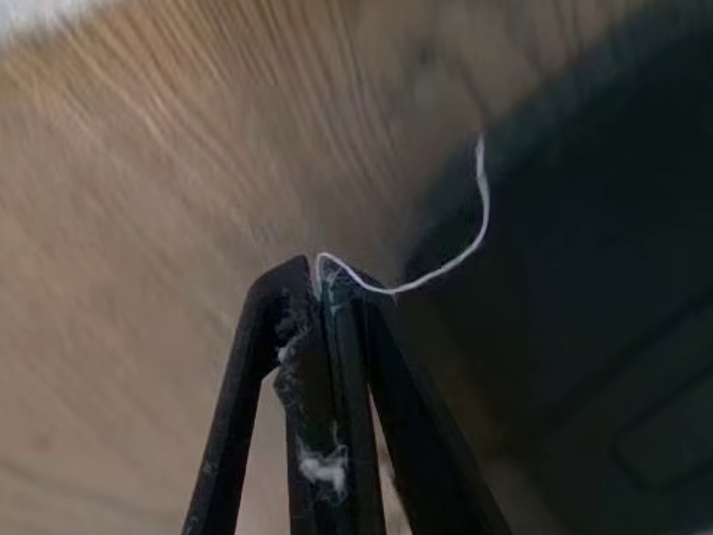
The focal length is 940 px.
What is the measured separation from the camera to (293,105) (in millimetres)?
437

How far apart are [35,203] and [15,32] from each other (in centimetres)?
9.5

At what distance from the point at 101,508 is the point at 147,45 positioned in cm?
42.4

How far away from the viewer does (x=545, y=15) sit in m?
0.461

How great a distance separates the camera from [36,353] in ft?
1.633

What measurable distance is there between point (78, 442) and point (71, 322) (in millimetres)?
136

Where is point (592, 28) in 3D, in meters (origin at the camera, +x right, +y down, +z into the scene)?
(0.112, -0.115, 0.483)

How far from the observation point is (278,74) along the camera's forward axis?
0.418 m

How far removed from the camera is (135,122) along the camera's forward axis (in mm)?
402

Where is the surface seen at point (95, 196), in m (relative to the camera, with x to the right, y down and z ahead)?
(-0.121, -0.033, 0.425)

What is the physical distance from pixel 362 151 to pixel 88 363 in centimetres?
19.7

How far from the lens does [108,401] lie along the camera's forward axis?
568 mm

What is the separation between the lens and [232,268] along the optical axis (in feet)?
1.671

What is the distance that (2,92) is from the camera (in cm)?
35.9

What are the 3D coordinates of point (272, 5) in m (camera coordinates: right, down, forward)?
(-0.035, -0.105, 0.387)

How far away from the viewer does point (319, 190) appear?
0.489 m

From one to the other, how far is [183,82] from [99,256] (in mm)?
108
